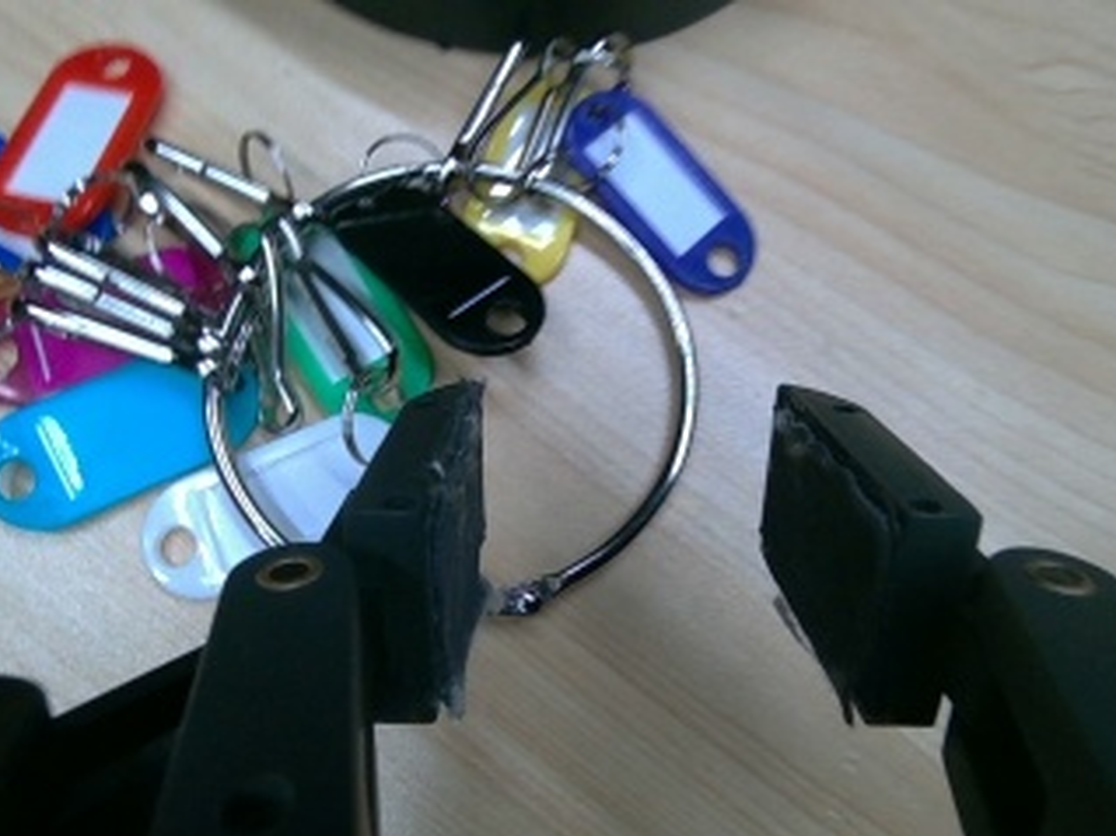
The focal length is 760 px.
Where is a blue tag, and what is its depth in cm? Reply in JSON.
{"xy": [96, 445], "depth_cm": 12.9}
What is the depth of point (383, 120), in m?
0.15
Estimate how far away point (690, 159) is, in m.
0.15
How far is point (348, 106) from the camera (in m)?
0.15
